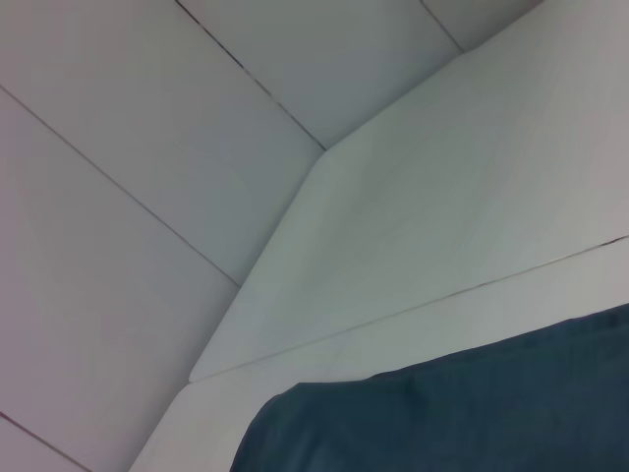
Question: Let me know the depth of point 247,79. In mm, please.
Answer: 1228 mm or so.

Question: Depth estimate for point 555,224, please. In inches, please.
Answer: Roughly 19.0 in from the viewpoint.

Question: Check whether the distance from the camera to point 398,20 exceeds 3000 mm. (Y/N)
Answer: N

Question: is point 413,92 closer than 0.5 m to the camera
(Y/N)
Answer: N

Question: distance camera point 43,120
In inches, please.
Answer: Its depth is about 37.6 in.

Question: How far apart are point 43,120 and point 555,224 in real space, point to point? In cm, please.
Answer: Approximately 80.6 cm.

